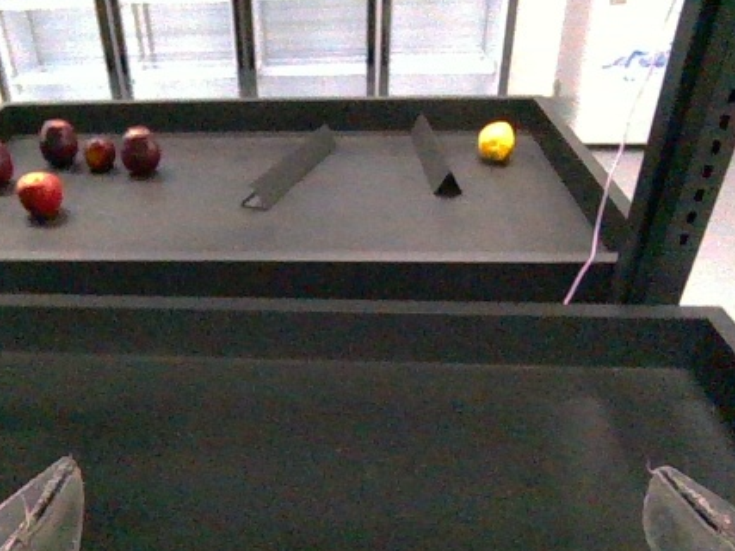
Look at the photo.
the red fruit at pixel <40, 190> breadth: 0.07m
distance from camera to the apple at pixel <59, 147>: 1.38m
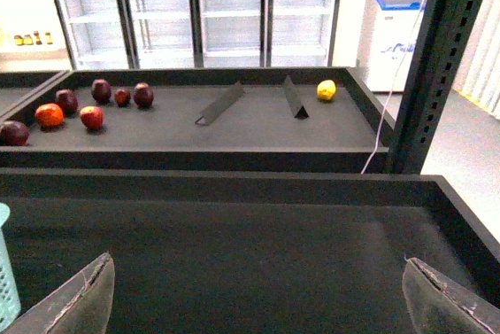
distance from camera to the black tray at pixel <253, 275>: 0.63m
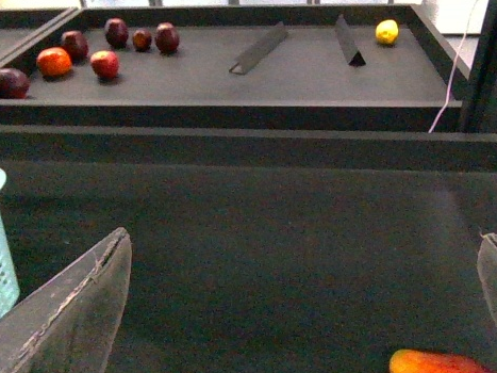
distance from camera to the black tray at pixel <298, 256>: 0.62m
